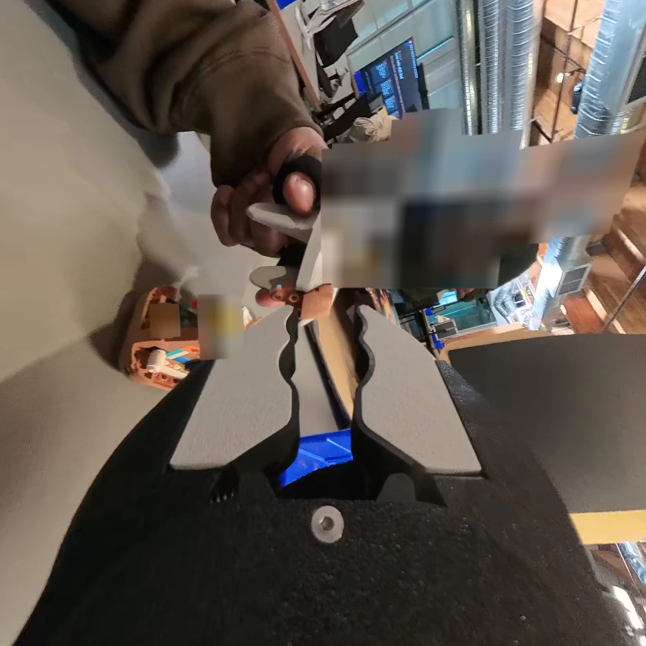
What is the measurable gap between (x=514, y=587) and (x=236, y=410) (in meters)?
0.064

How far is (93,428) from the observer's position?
0.471 ft

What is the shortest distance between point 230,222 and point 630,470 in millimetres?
662

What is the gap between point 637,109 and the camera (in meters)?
2.177

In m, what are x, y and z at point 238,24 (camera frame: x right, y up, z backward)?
(-0.059, 0.209, -0.204)

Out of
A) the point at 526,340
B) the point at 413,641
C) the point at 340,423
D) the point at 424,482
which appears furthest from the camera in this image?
the point at 526,340

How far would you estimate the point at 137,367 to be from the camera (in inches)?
5.87

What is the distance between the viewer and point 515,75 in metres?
3.859

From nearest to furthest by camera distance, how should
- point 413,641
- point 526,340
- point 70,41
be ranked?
point 413,641 < point 70,41 < point 526,340

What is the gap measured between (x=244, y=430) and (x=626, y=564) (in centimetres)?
723.0

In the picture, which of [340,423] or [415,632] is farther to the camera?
[340,423]

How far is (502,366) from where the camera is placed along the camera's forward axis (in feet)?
1.766

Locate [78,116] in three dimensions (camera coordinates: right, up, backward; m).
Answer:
(-0.156, 0.132, -0.186)

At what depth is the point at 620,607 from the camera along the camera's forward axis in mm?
1047

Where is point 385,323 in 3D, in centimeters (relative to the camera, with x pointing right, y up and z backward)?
(2.5, -0.1, -11.3)

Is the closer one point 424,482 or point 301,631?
point 301,631

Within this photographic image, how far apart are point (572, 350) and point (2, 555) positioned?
736 mm

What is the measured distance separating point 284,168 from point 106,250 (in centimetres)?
12.0

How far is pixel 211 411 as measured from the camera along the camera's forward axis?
7.5 centimetres

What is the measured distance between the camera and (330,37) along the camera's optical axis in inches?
133.14

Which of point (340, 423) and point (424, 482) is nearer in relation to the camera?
point (424, 482)

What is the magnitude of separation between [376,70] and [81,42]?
20.804ft

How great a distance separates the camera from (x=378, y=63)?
4846 mm
